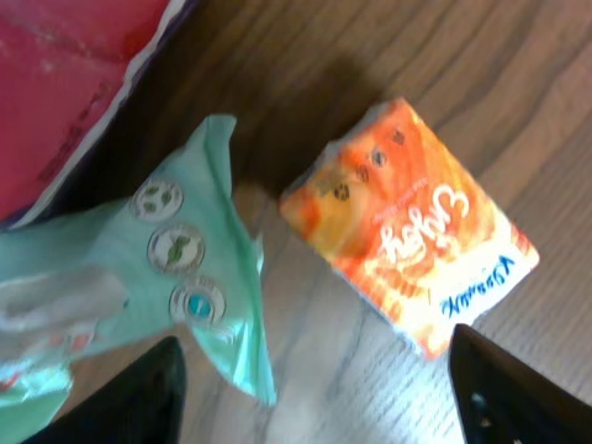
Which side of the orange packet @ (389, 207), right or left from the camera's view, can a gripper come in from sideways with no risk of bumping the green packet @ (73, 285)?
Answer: right
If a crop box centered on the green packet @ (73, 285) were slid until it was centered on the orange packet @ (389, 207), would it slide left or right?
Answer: right
